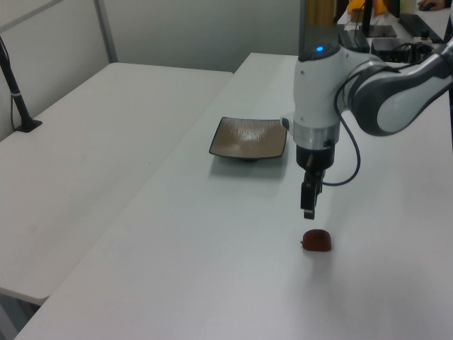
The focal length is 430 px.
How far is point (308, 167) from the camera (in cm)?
84.0
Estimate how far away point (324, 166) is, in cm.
83.6
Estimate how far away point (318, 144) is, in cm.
79.7
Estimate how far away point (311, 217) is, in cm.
89.4
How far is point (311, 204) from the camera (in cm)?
84.4
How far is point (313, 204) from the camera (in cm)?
84.5
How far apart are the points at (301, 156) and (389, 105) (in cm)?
21.3
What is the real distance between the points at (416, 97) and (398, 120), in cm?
4.3
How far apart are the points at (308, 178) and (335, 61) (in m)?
0.24
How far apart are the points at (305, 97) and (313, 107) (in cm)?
2.3
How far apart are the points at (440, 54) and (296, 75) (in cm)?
22.7
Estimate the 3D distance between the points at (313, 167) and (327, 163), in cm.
2.7
